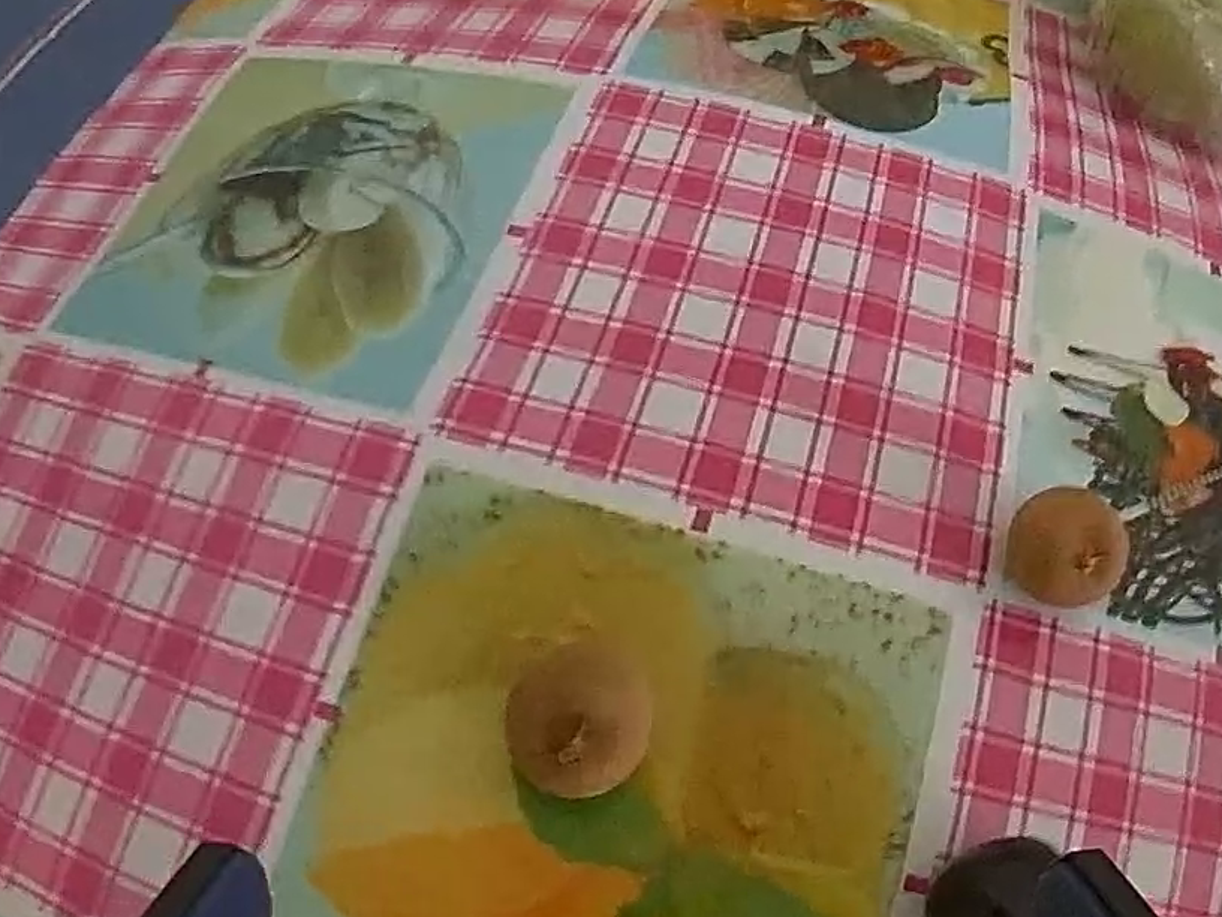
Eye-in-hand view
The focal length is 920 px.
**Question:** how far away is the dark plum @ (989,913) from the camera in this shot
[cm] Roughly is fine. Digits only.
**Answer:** 14

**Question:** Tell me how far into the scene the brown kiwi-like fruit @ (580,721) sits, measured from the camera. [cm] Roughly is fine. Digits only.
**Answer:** 15

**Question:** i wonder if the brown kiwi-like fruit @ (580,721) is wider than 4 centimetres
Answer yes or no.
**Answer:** No

